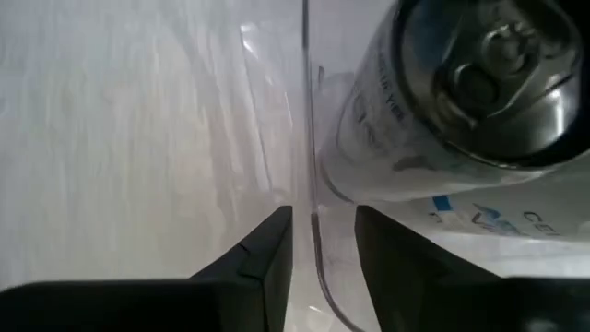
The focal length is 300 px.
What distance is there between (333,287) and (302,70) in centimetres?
16.4

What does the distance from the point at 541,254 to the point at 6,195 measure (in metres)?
0.39

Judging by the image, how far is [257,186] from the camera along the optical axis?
218mm

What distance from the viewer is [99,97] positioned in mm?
222

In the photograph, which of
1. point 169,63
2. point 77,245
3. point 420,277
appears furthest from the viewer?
point 169,63

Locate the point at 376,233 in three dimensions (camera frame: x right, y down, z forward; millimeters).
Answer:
(21, 19, 83)

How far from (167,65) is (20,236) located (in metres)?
0.16

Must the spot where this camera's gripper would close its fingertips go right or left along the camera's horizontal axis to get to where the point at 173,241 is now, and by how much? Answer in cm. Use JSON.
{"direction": "left", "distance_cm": 9.9}

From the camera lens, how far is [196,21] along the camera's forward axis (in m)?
0.24

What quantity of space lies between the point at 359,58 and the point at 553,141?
0.612 ft

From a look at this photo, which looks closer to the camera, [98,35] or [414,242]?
[414,242]

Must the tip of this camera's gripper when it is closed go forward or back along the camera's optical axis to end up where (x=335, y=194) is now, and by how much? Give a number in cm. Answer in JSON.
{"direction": "forward", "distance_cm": 11.1}

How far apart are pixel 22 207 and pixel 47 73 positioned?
0.331 feet

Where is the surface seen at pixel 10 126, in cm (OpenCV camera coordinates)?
(-21.0, -2.9, 21.5)

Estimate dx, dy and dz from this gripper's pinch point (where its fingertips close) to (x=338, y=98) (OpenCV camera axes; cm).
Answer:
(2.0, -7.2, 12.4)

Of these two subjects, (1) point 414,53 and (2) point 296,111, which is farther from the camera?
(2) point 296,111

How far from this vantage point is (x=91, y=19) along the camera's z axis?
0.765ft

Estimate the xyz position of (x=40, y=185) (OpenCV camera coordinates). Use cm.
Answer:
(-18.3, 1.4, 20.9)

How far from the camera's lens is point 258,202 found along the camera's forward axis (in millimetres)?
216

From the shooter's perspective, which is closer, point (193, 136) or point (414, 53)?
point (414, 53)

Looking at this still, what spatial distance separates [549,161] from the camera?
0.239ft

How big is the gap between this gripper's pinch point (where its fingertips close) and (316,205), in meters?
0.11

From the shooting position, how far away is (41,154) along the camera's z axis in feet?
0.70

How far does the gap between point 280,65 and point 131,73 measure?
0.376ft

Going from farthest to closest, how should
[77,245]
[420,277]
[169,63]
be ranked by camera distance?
1. [169,63]
2. [77,245]
3. [420,277]

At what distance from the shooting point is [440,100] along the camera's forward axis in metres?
0.08

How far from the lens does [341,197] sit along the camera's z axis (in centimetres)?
21.9
